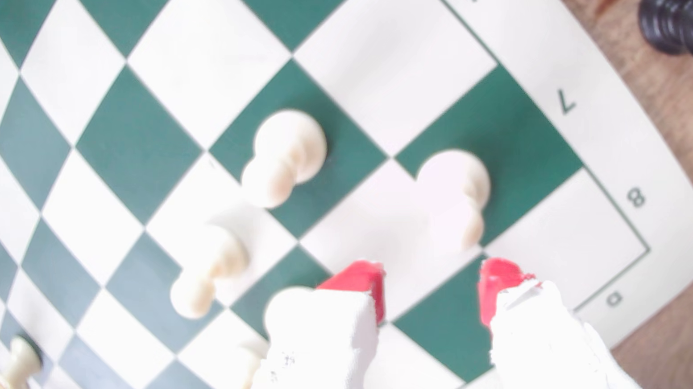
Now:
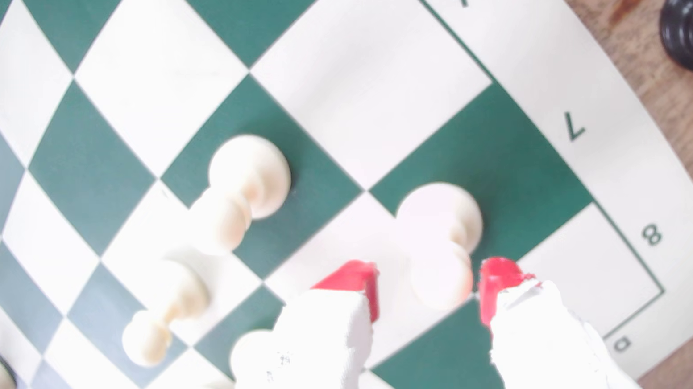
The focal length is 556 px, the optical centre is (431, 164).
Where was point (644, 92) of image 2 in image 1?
[626, 72]
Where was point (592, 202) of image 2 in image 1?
[583, 167]
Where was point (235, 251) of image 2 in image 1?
[274, 214]
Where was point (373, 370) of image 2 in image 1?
[394, 322]
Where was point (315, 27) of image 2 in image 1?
[349, 19]
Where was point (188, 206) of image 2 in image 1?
[233, 174]
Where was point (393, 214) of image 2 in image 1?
[414, 177]
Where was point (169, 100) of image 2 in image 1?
[219, 81]
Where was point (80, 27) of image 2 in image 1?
[133, 17]
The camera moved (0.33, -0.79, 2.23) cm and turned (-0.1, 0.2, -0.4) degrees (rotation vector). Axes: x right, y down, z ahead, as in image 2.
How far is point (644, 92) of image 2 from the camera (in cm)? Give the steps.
Same point in image 1: (626, 72)
Lens distortion: too large to triangulate
Depth ≈ 11.4 cm
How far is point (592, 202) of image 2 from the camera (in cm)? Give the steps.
Same point in image 1: (583, 167)
Lens distortion: small
With the camera's turn undone = (583, 167) rotated by (0.1, -0.2, 0.4) degrees = (581, 167)
Shift in y = 167 - 202 = -35 px
Pixels from centre = 167 - 164 = 3 px
Depth = (focal length * move down - pixels from centre * move ahead) / shift = (556 * (-0.79) - 3 * 2.23) / (-35) = (-439.24 - 6.69) / (-35) = -445.93 / (-35) = 12.7 cm
